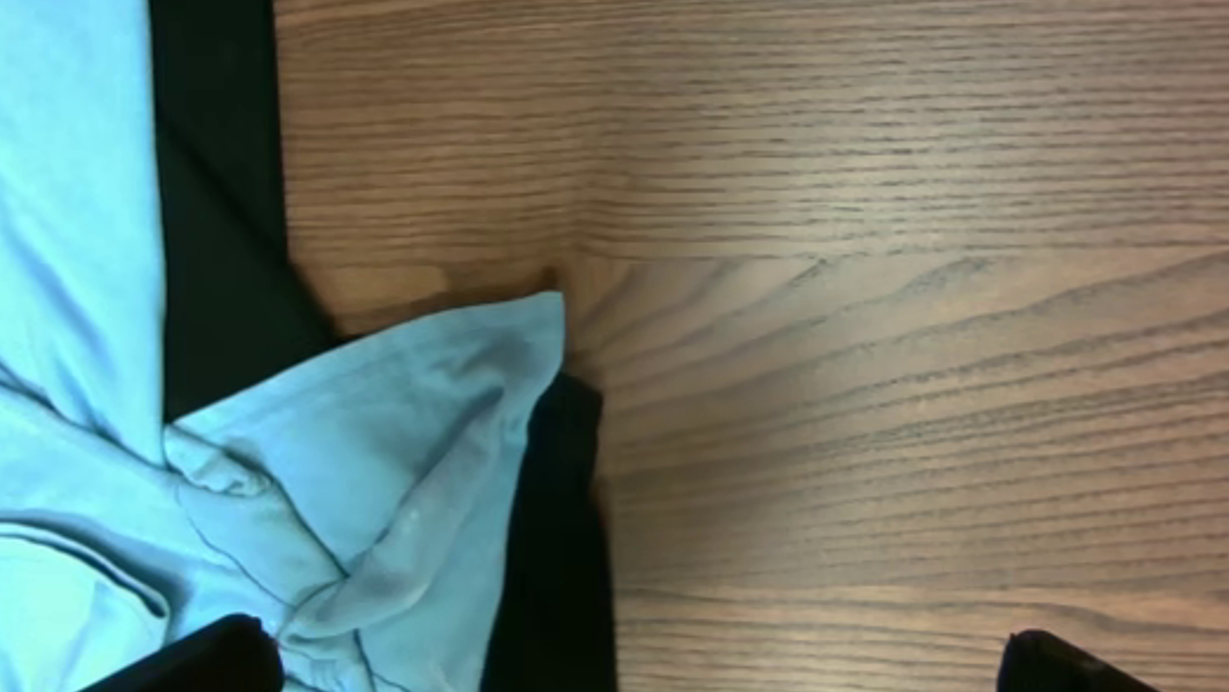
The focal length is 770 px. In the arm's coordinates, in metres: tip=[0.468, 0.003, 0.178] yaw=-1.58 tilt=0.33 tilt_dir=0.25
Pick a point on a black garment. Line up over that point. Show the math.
Black garment: pixel (246, 323)
Where the gripper would land: (678, 413)
Gap right in the picture ~ -0.151 m
Gap up in the picture ~ 0.031 m
Picture right, in the arm's axes = (cos(yaw), sin(yaw)) = (cos(-1.58), sin(-1.58)) = (-0.009, -1.000)
Picture up, in the arm's axes = (-sin(yaw), cos(yaw)) = (1.000, -0.009)
Move = gap right * picture right + gap up * picture up = -0.151 * (-0.009, -1.000) + 0.031 * (1.000, -0.009) = (0.032, 0.151) m
Goal = tip + move = (0.468, 0.003) + (0.032, 0.151) = (0.500, 0.154) m
Length of the move = sqrt(0.032**2 + 0.151**2) = 0.154 m
Lined up before the move (within 0.02 m)? 0.154 >= 0.02, so no
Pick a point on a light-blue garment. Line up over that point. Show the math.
Light-blue garment: pixel (95, 528)
Where the gripper would land: (678, 413)
Gap right in the picture ~ -0.216 m
Gap up in the picture ~ -0.047 m
Picture right, in the arm's axes = (cos(yaw), sin(yaw)) = (cos(-1.58), sin(-1.58)) = (-0.009, -1.000)
Picture up, in the arm's axes = (-sin(yaw), cos(yaw)) = (1.000, -0.009)
Move = gap right * picture right + gap up * picture up = -0.216 * (-0.009, -1.000) + (-0.047) * (1.000, -0.009) = (-0.045, 0.216) m
Goal = tip + move = (0.468, 0.003) + (-0.045, 0.216) = (0.423, 0.219) m
Length of the move = sqrt((-0.045)**2 + 0.216**2) = 0.221 m
Lined up before the move (within 0.02 m)? 0.221 >= 0.02, so no
